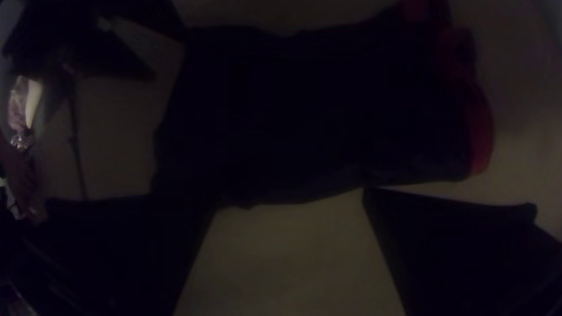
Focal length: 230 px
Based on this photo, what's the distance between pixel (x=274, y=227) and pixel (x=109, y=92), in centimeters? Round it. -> About 27 cm.
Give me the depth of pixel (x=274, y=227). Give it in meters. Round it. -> The camera is 0.20 m from pixel (x=274, y=227).
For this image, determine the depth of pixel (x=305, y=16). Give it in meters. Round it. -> Roughly 0.20 m from the viewpoint.
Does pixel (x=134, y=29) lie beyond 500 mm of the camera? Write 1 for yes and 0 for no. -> 0
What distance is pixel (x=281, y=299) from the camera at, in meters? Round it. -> Maybe 0.20 m.
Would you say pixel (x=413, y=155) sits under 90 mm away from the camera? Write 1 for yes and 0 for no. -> 0
